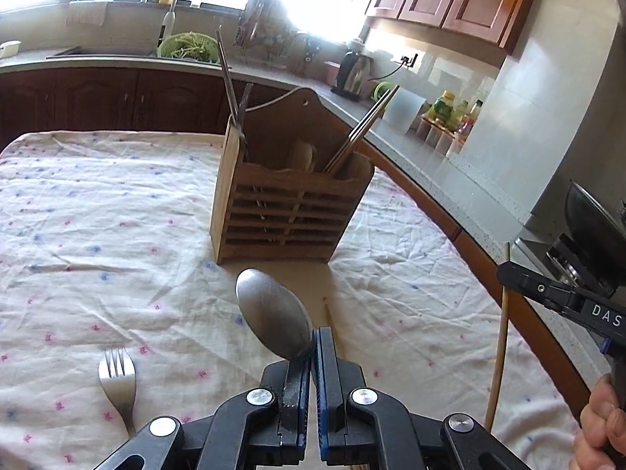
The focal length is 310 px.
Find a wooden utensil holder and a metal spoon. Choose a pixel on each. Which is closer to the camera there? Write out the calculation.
Wooden utensil holder: at (268, 213), depth ≈ 30.2 cm
Metal spoon: at (274, 314), depth ≈ 10.0 cm
Comparison: 10.0 < 30.2
Answer: metal spoon
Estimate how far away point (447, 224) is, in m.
0.640
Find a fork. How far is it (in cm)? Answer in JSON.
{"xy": [116, 368], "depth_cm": 18.6}
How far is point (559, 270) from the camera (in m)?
0.544
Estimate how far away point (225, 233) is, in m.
0.300
